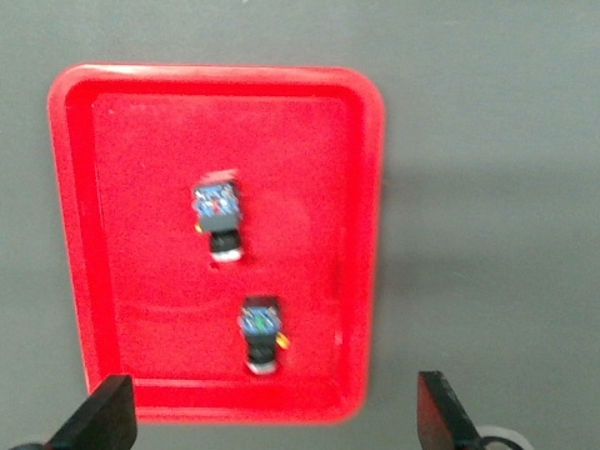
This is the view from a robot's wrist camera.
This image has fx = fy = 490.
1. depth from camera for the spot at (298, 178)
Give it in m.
0.418 meters
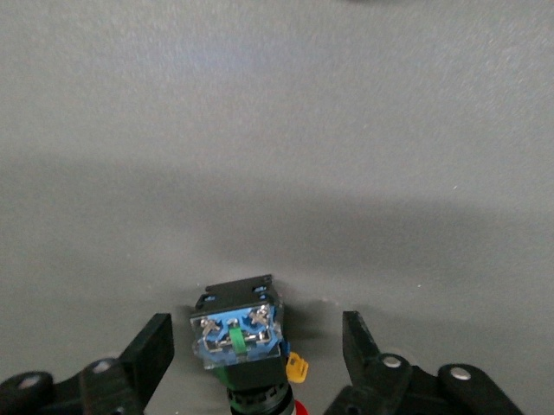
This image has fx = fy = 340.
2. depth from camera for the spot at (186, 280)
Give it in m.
0.159 meters
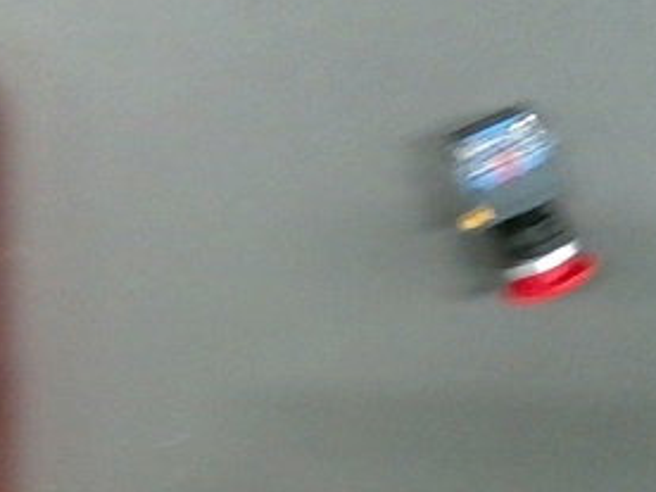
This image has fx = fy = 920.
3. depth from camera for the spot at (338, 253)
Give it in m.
0.409 meters
